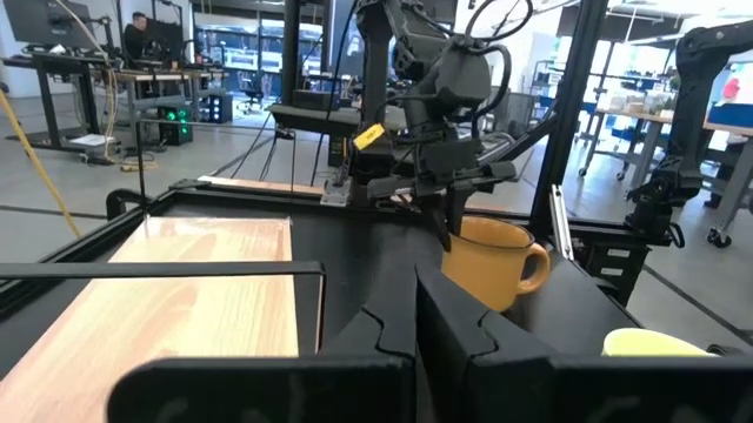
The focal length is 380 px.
**Question:** Tell me whether the yellow mug at x=492, y=248 is left or right of the end effector. Use a full sentence.
**Answer:** With the gripper as reference, the yellow mug at x=492, y=248 sits to the right.

**Question:** Estimate the camera's range to the yellow mug at x=492, y=248. Use a full sentence.
**Answer:** The yellow mug at x=492, y=248 appears at a camera distance of 423 millimetres.

